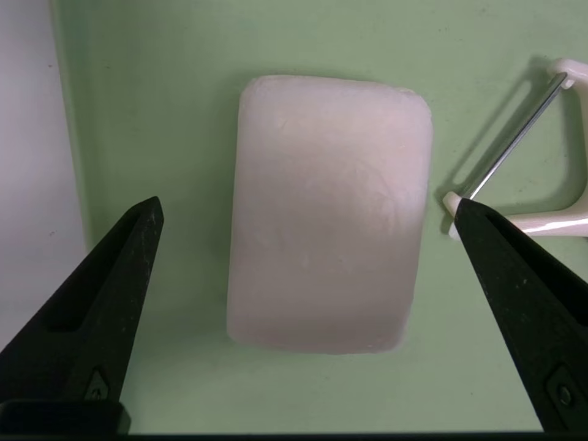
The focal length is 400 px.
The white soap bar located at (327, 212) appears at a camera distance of 0.12m.
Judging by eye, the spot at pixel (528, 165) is 0.15m from the camera.
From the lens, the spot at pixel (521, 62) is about 0.15m away.
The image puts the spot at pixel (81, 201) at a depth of 0.15m.
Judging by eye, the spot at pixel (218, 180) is 0.15m from the camera.
